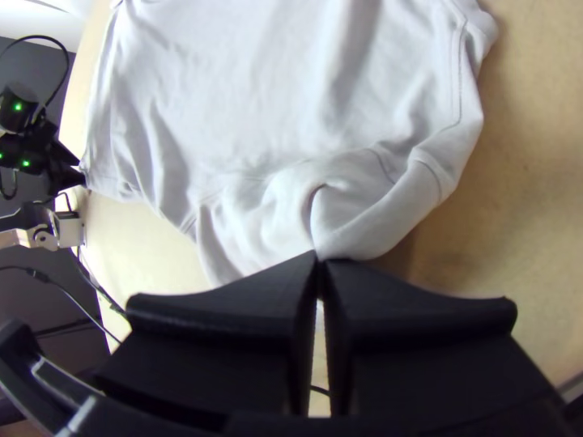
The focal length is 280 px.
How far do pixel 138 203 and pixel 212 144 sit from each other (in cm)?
15.3

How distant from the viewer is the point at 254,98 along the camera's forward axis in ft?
0.707

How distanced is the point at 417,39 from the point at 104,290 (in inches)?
23.07

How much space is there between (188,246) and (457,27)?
11.91 inches

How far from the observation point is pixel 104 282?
0.421 metres

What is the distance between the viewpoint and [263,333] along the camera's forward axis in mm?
40

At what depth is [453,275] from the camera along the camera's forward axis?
15.9 centimetres

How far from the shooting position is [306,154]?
7.80 inches

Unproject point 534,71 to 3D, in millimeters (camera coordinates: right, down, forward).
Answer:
(160, -93, 111)

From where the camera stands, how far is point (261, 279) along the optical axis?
2.79 inches

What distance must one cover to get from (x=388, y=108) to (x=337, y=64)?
0.168 feet

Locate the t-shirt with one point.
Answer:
(363, 219)

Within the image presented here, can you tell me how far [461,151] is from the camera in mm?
123

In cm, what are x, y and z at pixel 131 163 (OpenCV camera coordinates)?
(-19.5, -6.0, 29.1)

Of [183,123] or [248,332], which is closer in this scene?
[248,332]

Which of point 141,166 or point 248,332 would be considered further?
point 141,166

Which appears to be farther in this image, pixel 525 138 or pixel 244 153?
pixel 244 153

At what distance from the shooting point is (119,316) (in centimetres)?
40.6
